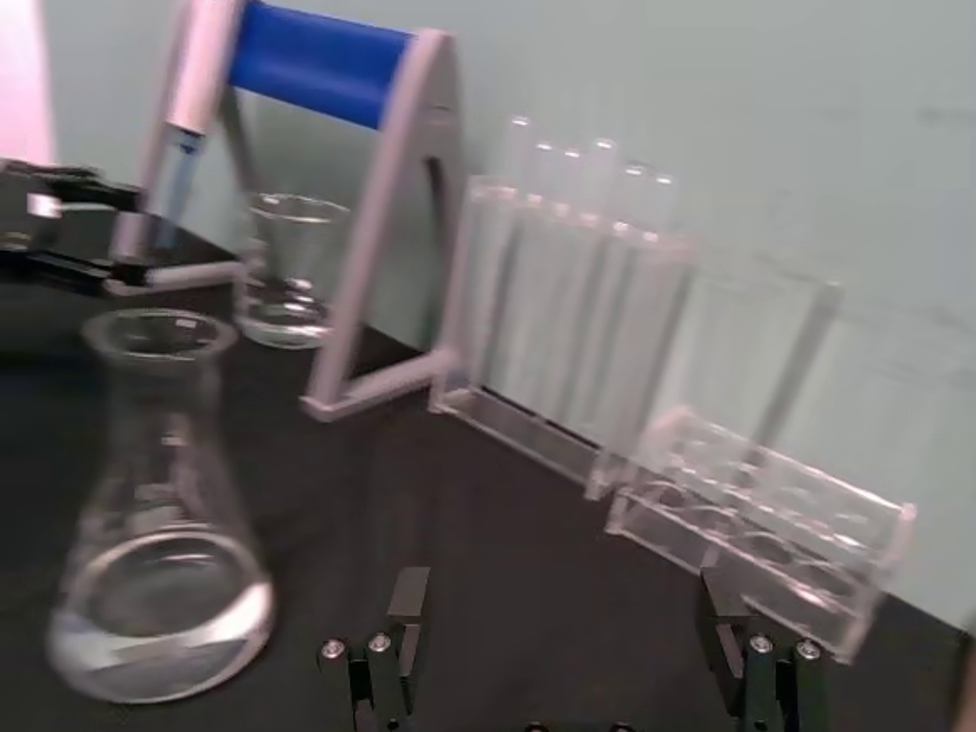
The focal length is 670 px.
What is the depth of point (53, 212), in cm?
39.2
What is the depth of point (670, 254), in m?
0.42
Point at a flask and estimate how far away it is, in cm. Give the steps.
Pixel: (162, 514)
Opposite edges: (151, 702), (200, 313)
Size in pixels = sqrt((200 - 151)^2 + (702 - 313)^2) = 392 px
Physical size ≈ 15.7 cm
Distance from the camera = focal length * physical size / size in pixels = 670 * 15.7 / 392 = 26.8 cm
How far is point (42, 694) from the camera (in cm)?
26.1
